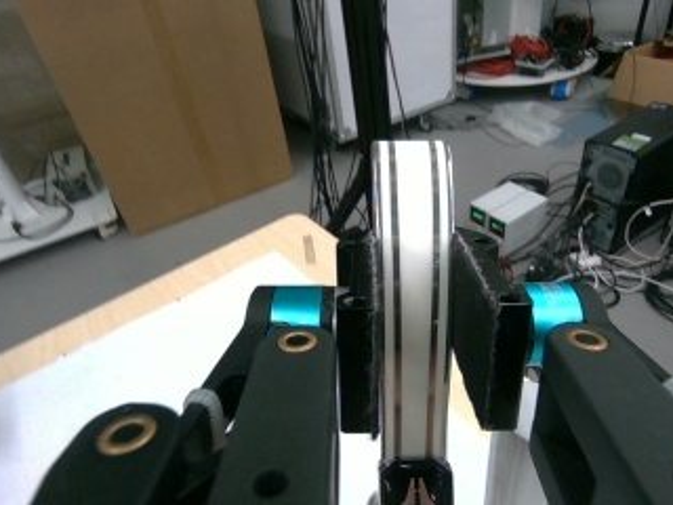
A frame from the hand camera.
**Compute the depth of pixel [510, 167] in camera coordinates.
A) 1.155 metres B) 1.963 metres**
B

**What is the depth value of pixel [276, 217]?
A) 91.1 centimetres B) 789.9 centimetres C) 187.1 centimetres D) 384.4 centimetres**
C

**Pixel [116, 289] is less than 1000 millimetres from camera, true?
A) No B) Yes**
A

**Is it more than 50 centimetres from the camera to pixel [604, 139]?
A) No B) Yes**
B

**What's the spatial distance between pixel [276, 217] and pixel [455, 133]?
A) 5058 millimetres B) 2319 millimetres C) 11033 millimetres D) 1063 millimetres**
D

